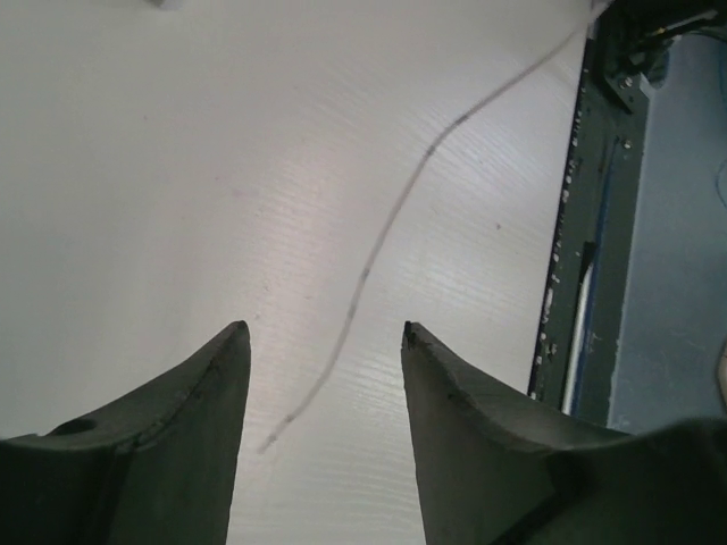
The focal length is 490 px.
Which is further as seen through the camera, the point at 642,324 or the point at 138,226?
the point at 642,324

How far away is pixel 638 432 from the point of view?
0.482m

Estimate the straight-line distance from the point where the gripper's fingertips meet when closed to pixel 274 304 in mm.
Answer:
85

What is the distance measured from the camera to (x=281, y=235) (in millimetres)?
231

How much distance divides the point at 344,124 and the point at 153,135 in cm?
10.2

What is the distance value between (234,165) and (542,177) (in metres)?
0.257

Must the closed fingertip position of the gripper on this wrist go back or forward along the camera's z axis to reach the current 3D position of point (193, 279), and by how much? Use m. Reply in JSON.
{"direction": "forward", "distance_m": 0.054}

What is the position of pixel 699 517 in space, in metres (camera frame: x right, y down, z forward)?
(0.023, 0.017, 0.035)

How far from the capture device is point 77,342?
17.3 cm

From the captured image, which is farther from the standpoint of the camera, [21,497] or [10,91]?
[10,91]

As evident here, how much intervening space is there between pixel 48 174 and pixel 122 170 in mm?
26

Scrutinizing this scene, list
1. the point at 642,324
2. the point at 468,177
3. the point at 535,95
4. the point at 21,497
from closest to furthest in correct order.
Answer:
the point at 21,497 → the point at 468,177 → the point at 535,95 → the point at 642,324

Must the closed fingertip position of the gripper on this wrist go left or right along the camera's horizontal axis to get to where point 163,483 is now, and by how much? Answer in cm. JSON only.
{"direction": "left", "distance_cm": 1.7}

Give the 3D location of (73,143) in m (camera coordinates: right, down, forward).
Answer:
(-0.107, -0.048, 0.173)

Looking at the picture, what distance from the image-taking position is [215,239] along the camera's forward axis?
0.209 metres

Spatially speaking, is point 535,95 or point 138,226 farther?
point 535,95

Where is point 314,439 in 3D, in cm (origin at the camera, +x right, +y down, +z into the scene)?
(-2.5, 8.4, 24.3)

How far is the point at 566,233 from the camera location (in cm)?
40.1

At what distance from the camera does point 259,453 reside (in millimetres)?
223

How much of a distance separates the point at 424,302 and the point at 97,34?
0.691 ft

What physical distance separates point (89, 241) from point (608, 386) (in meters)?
0.428

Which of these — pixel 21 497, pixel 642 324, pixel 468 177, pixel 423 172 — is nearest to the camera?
pixel 21 497

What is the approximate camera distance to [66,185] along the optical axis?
0.171 m

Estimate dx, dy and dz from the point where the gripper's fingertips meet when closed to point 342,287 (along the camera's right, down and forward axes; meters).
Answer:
(0.000, -0.010, 0.106)

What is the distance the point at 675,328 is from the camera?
54.4cm

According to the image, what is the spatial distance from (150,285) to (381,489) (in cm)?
17.1

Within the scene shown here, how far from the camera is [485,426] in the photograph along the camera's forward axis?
0.074m
